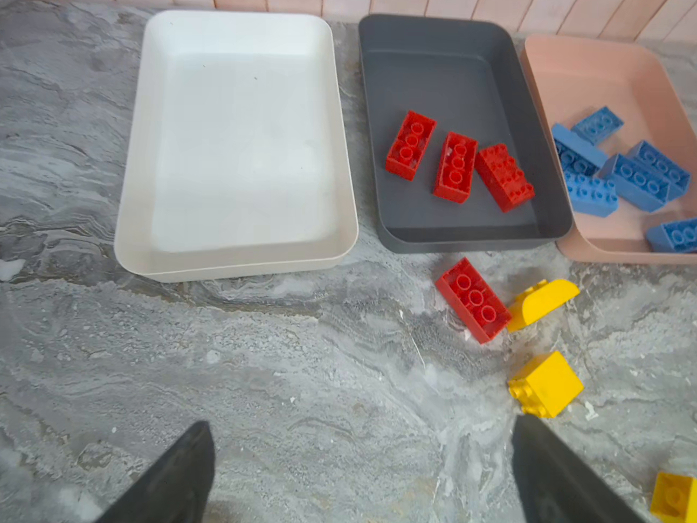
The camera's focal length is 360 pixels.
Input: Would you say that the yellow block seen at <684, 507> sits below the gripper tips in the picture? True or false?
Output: True.
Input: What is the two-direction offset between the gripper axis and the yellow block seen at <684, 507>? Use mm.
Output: To line the gripper up with the yellow block seen at <684, 507> in its own frame, it should move 237 mm right and 199 mm down.
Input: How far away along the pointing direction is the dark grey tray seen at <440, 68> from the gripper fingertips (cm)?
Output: Approximately 42.5 cm.
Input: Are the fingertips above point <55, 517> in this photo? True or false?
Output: True.
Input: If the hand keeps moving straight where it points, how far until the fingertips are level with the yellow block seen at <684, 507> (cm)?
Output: Approx. 8.8 cm.
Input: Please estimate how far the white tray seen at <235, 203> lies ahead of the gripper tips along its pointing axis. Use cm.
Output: Something like 25.5 cm.
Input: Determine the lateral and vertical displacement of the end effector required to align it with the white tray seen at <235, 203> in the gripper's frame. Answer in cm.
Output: In the gripper's own frame, pointing the fingers straight at the white tray seen at <235, 203> calls for a shift of 11.6 cm left and 4.3 cm down.
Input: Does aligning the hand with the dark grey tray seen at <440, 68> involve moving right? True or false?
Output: True
